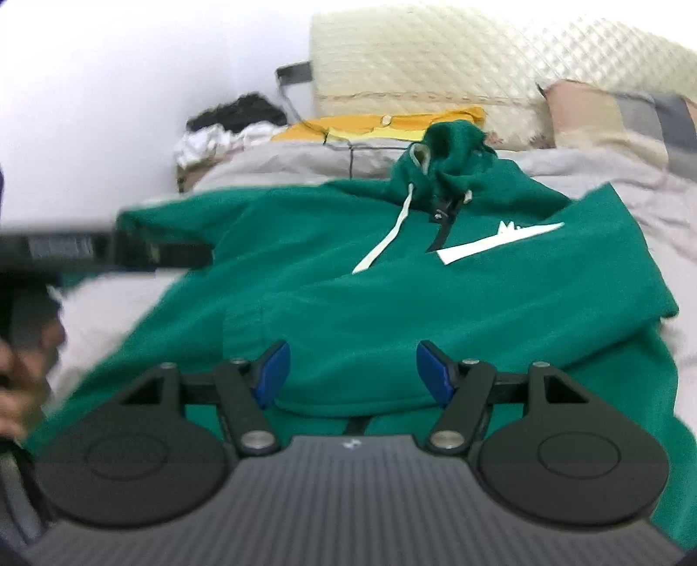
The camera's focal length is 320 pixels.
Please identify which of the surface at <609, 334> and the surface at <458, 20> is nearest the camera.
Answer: The surface at <609, 334>.
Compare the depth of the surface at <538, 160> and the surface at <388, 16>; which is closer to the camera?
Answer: The surface at <538, 160>.
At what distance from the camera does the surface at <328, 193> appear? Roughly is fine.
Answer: 47 cm.
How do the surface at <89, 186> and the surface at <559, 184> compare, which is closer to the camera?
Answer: The surface at <559, 184>.
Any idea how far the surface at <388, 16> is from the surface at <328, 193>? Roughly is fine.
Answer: 94 cm.
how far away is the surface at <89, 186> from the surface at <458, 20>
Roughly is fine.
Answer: 141 cm.
